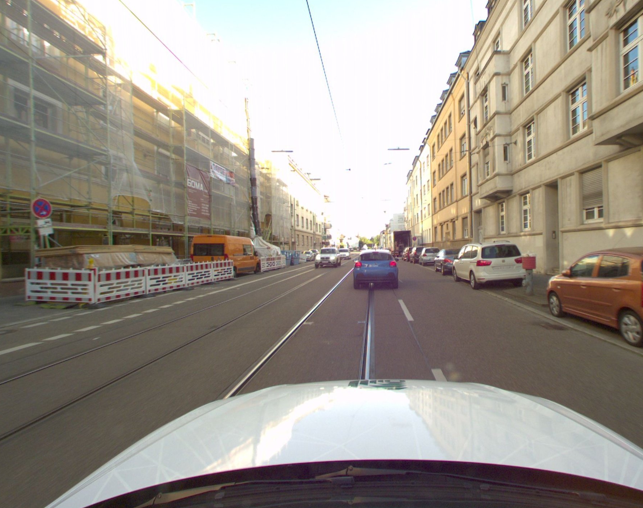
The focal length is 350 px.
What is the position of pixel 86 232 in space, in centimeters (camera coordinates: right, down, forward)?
(-916, -89, 1550)

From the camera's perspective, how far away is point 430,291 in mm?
12185

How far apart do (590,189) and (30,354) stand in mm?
15328

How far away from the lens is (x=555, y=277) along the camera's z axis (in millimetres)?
7101

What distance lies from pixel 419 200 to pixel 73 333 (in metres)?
52.5

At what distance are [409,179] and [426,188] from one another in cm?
1931

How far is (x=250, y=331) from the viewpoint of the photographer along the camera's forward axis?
22.8 feet

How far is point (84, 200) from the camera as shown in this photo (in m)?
14.3

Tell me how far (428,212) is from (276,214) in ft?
69.3

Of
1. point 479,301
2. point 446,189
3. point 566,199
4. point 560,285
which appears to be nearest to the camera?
point 560,285

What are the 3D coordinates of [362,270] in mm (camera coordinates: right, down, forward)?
(1562, 596, 12477)

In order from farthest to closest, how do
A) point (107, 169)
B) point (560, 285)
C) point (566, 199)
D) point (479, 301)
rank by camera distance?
point (107, 169)
point (566, 199)
point (479, 301)
point (560, 285)

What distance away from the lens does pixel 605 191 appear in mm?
10035

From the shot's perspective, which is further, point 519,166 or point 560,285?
point 519,166

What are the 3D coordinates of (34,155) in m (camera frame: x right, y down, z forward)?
(-8.81, -3.05, 12.39)

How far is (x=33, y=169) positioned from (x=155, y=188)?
7233 mm

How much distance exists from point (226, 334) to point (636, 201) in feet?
37.2

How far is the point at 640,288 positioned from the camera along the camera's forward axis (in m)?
4.61

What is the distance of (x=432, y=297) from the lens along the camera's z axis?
1059cm

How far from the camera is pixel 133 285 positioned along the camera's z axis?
13813 mm

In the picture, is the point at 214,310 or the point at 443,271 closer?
the point at 214,310

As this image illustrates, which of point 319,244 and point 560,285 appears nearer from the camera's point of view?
point 560,285

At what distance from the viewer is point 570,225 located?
40.0ft
